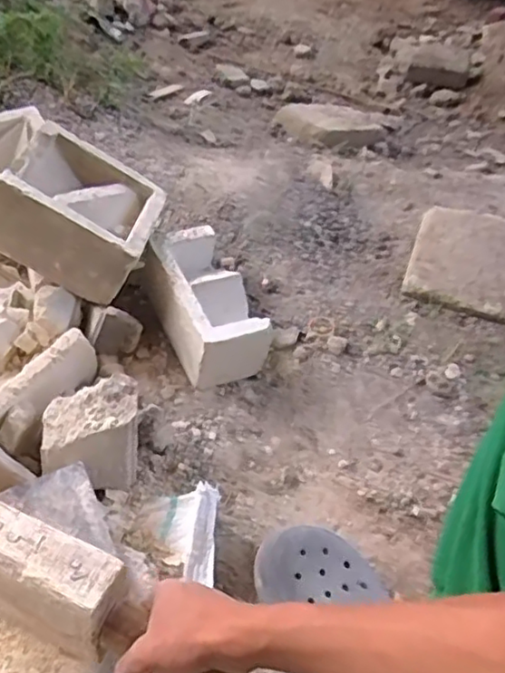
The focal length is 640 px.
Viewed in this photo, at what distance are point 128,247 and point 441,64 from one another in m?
1.387

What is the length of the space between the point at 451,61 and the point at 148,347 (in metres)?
1.454

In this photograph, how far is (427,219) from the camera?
3.347 ft

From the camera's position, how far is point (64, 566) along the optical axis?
485 mm

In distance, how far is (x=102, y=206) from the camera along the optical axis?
2.728ft

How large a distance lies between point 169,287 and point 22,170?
24.5 centimetres

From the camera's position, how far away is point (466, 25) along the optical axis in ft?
7.076

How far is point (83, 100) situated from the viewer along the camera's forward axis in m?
1.196

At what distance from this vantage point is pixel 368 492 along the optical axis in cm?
77.6

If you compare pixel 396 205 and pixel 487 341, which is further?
pixel 396 205

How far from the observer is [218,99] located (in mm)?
1664

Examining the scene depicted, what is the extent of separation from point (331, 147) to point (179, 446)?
0.847m

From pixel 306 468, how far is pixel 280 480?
3.7cm

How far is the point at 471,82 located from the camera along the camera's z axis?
1823 mm

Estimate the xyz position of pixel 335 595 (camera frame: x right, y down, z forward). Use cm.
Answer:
(7.9, 25.1, 62.6)

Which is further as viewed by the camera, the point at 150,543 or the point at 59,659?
the point at 150,543

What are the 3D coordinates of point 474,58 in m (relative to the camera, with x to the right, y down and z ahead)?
(0.639, -0.807, 1.957)

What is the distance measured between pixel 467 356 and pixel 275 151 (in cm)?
58.7

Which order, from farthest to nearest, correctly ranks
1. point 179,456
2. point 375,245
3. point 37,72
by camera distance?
point 37,72
point 375,245
point 179,456

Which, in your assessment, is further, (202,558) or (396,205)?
(396,205)

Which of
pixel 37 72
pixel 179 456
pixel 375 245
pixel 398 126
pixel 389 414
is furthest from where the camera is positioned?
pixel 398 126

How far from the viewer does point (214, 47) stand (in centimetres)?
183.9

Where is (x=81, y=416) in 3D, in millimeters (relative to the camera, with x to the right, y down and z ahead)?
(-191, 89, 699)
